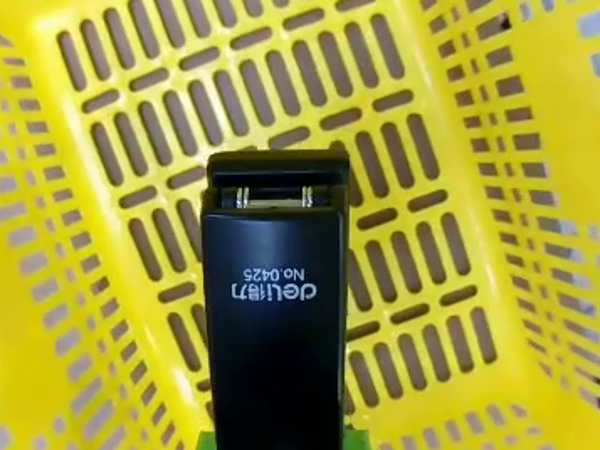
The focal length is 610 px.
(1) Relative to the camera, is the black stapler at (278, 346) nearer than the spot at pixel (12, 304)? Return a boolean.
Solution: true
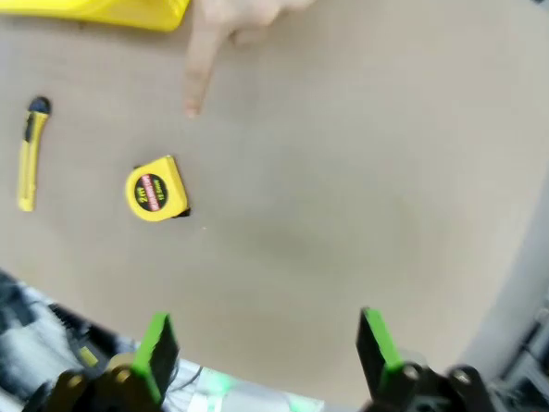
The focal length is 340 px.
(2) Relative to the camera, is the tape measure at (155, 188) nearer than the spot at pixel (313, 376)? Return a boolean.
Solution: true
